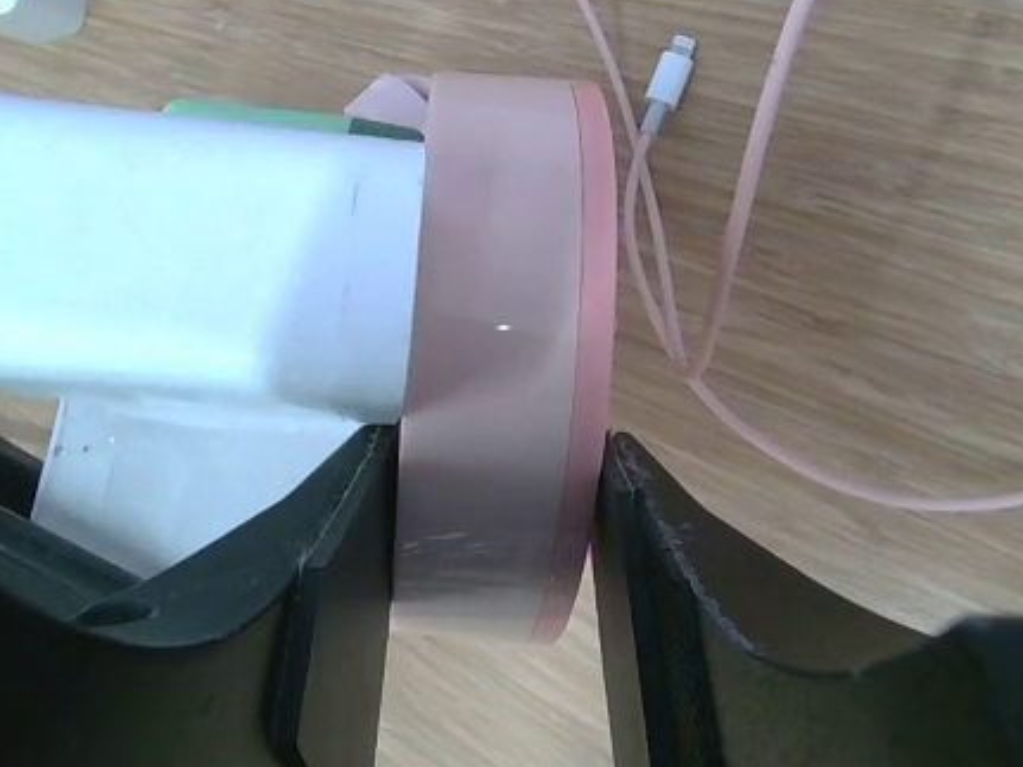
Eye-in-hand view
What would a ruler say the round pink socket is, lengthwise?
3.2 inches
To pick up the round pink socket, how wide is it across?
1.0 inches
How far is the round pink socket from me, looking through this camera?
4.9 inches
